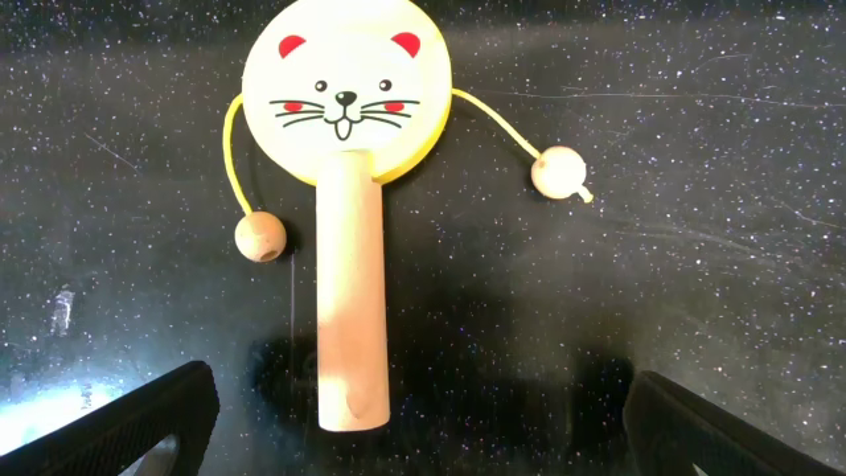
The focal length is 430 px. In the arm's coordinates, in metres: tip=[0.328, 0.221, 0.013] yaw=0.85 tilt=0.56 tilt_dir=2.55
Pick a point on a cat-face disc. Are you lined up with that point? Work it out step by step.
Cat-face disc: pixel (346, 91)
Going straight down, the gripper lands at: (422, 373)
Gap right in the picture ≈ -0.015 m
Gap up in the picture ≈ 0.060 m
Picture right, in the arm's axes = (cos(yaw), sin(yaw)) = (cos(0.85), sin(0.85)) = (0.660, 0.751)
Picture up, in the arm's axes = (-sin(yaw), cos(yaw)) = (-0.751, 0.660)
Move = gap right × picture right + gap up × picture up = -0.015 × (0.660, 0.751) + 0.060 × (-0.751, 0.660) = (-0.055, 0.028) m
Goal = tip + move = (0.328, 0.221) + (-0.055, 0.028) = (0.273, 0.249) m
Distance to move = √((-0.055)² + 0.028²) = 0.062 m
Lined up (within 0.02 m)? 0.062 ≥ 0.02, so no
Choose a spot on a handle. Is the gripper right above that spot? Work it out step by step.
Handle: pixel (353, 345)
Going straight down, the gripper lands at: (422, 373)
Gap right in the picture ≈ -0.013 m
Gap up in the picture ≈ 0.009 m
Picture right, in the arm's axes = (cos(yaw), sin(yaw)) = (cos(0.85), sin(0.85)) = (0.660, 0.751)
Picture up, in the arm's axes = (-sin(yaw), cos(yaw)) = (-0.751, 0.660)
Move = gap right × picture right + gap up × picture up = -0.013 × (0.660, 0.751) + 0.009 × (-0.751, 0.660) = (-0.015, -0.004) m
Goal = tip + move = (0.328, 0.221) + (-0.015, -0.004) = (0.313, 0.217) m
Distance to move = √((-0.015)² + (-0.004)²) = 0.016 m
Lined up (within 0.02 m)? 0.016 < 0.02, so yes
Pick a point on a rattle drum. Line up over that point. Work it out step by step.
Rattle drum: pixel (352, 265)
Going straight down, the gripper lands at: (422, 373)
Gap right in the picture ≈ -0.013 m
Gap up in the picture ≈ 0.024 m
Picture right, in the arm's axes = (cos(yaw), sin(yaw)) = (cos(0.85), sin(0.85)) = (0.660, 0.751)
Picture up, in the arm's axes = (-sin(yaw), cos(yaw)) = (-0.751, 0.660)
Move = gap right × picture right + gap up × picture up = -0.013 × (0.660, 0.751) + 0.024 × (-0.751, 0.660) = (-0.027, 0.006) m
Goal = tip + move = (0.328, 0.221) + (-0.027, 0.006) = (0.301, 0.227) m
Distance to move = √((-0.027)² + 0.006²) = 0.028 m
Lined up before moving (within 0.02 m)? 0.028 ≥ 0.02, so no
